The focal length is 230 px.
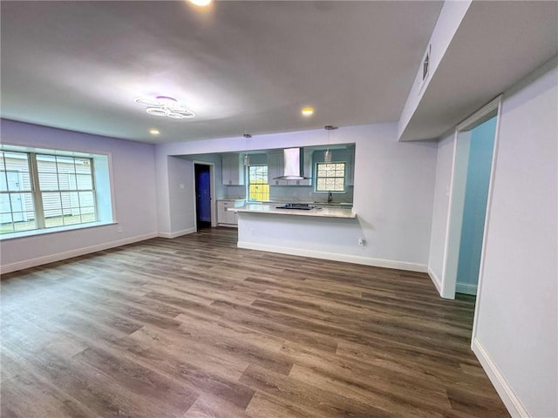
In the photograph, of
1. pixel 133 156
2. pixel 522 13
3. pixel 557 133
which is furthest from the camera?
pixel 133 156

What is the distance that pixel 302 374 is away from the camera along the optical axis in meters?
1.68

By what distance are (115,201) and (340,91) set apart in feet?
16.4

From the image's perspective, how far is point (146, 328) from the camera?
221 cm

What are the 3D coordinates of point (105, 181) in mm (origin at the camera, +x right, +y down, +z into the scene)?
(-3706, -585, 4824)

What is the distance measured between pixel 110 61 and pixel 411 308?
3.74 m

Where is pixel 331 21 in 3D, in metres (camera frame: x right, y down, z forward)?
(0.31, -1.10, 1.33)

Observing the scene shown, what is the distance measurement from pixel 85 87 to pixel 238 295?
2.78 m

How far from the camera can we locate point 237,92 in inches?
94.3

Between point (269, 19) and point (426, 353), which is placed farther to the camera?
point (426, 353)

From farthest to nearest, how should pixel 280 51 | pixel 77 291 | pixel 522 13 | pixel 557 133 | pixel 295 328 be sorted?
1. pixel 77 291
2. pixel 295 328
3. pixel 280 51
4. pixel 557 133
5. pixel 522 13

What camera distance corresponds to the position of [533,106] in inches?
53.6

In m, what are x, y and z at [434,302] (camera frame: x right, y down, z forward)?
(1.86, 1.12, 2.70)

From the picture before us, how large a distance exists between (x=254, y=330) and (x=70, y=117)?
12.8 ft

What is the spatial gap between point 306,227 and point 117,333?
3095 mm

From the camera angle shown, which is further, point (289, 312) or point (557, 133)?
point (289, 312)

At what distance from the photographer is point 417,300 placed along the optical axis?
2754 millimetres

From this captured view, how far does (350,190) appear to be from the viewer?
6297 mm

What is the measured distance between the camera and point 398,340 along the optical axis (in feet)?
6.73

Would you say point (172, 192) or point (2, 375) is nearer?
point (2, 375)

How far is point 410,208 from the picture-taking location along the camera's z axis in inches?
141

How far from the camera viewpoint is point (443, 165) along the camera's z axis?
3109 millimetres

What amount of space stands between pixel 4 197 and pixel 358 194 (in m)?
5.79
